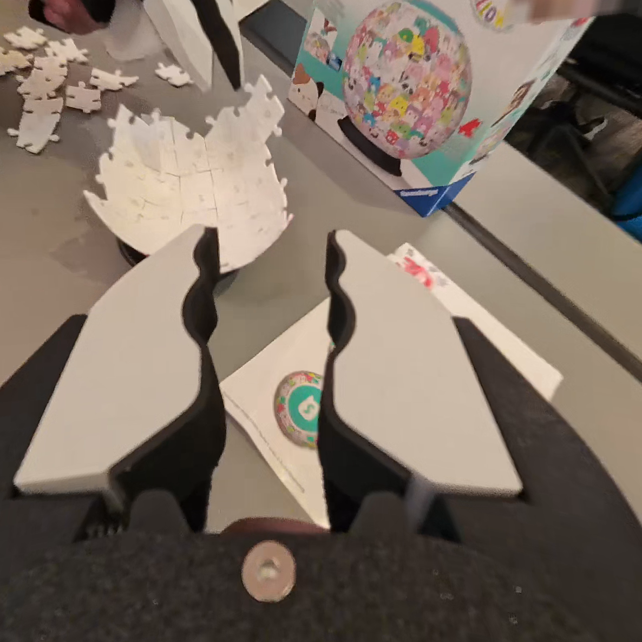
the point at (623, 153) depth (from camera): 2.174m
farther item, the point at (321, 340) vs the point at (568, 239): the point at (568, 239)
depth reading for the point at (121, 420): 0.069m
